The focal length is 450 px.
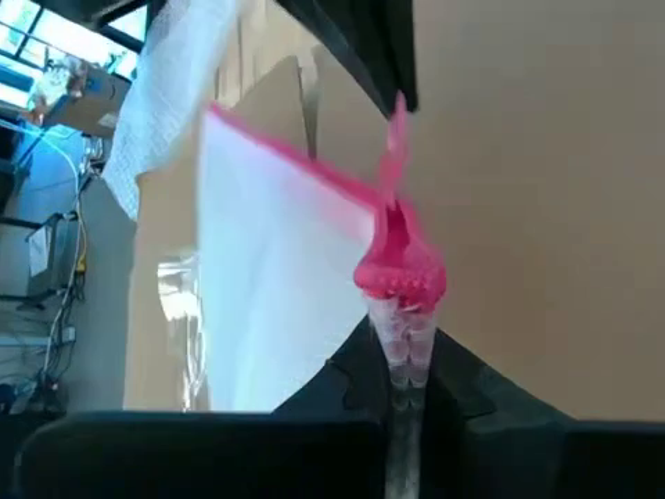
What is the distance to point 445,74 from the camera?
28.3 cm

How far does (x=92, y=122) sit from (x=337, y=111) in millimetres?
2881

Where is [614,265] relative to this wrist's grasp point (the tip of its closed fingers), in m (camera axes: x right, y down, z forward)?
(0.115, -0.013, 0.091)

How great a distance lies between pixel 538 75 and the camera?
0.242 meters

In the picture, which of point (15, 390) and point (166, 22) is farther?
point (15, 390)

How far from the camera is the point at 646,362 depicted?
18.5 cm

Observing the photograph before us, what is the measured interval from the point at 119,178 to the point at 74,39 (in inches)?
125.14

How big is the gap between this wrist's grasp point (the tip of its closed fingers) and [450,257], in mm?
158

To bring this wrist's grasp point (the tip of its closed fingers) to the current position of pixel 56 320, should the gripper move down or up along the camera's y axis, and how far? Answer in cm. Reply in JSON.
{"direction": "down", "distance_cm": 43.9}

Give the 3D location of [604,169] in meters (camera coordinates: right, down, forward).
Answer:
(0.132, -0.039, 0.211)

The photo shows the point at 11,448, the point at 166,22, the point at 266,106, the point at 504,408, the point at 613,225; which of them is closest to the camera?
the point at 504,408

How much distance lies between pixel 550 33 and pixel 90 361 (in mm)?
2868

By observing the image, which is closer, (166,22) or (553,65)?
(553,65)

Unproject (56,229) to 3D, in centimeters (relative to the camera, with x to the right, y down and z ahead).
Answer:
(-183.7, -13.3, 303.9)

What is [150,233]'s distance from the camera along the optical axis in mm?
472

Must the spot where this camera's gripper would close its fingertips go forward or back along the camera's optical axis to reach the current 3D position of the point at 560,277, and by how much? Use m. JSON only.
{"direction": "forward", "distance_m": 0.106}

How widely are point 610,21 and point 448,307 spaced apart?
0.170 meters

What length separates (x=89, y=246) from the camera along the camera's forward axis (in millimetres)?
2878

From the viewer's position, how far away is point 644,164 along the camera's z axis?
199 mm

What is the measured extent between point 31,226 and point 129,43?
1470 millimetres

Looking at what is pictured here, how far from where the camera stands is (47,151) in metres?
3.647

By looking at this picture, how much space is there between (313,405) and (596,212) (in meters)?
0.201

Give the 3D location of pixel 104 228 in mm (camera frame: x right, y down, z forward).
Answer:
(-1375, -129, 2755)

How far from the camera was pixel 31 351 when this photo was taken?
2902 mm

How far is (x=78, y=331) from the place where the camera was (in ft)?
9.083

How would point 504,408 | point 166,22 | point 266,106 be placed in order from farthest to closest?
1. point 166,22
2. point 266,106
3. point 504,408

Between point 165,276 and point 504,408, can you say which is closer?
point 504,408
